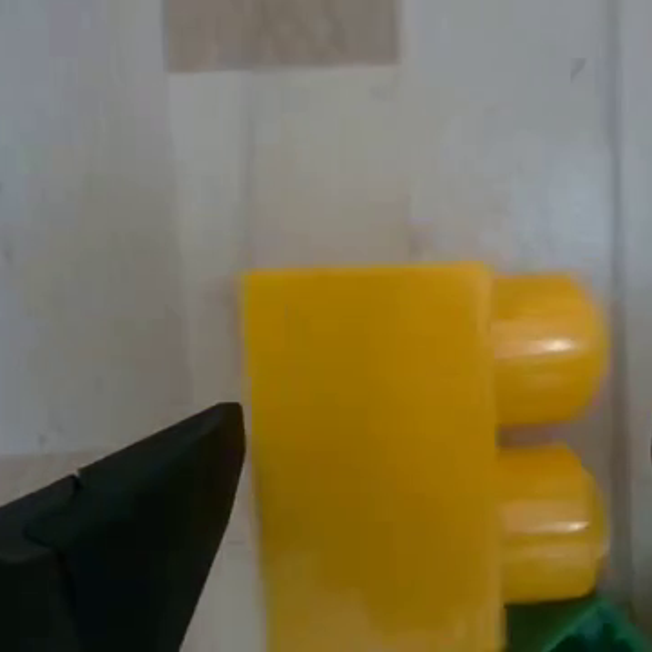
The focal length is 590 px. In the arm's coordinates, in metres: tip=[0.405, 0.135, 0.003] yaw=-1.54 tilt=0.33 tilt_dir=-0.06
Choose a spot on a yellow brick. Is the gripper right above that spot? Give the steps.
Yellow brick: pixel (397, 451)
Where the gripper would land: (453, 427)
Error right in the image ≈ -0.010 m
Error up in the image ≈ -0.001 m
Image right, in the arm's axes = (cos(yaw), sin(yaw)) = (cos(-1.54), sin(-1.54)) = (0.031, -1.000)
Image up, in the arm's axes = (-sin(yaw), cos(yaw)) = (1.000, 0.031)
Move = error right × image right + error up × image up = -0.010 × (0.031, -1.000) + (-0.001) × (1.000, 0.031) = (-0.001, 0.010) m
New position = tip + move = (0.405, 0.135) + (-0.001, 0.010) = (0.404, 0.145) m
Distance to move = √((-0.001)² + 0.010²) = 0.010 m
Lined up (within 0.02 m)? 0.010 < 0.02, so yes
